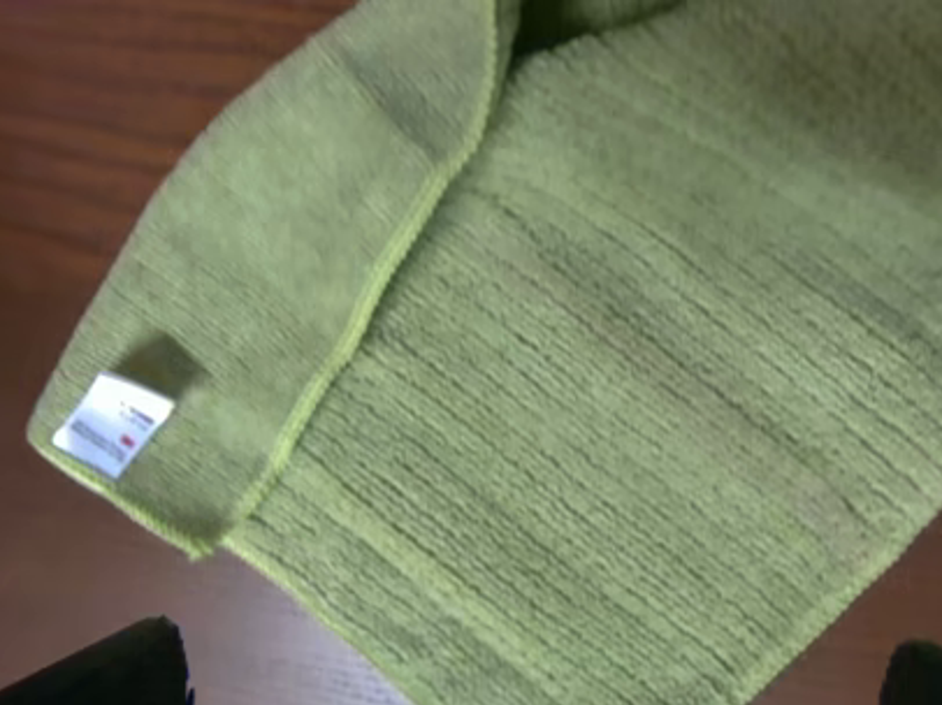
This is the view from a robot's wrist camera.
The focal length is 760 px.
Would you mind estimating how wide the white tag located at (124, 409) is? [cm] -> 2.1
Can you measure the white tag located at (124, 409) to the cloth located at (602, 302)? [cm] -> 14.3
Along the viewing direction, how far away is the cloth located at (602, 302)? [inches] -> 8.4
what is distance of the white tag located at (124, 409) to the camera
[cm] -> 22.1
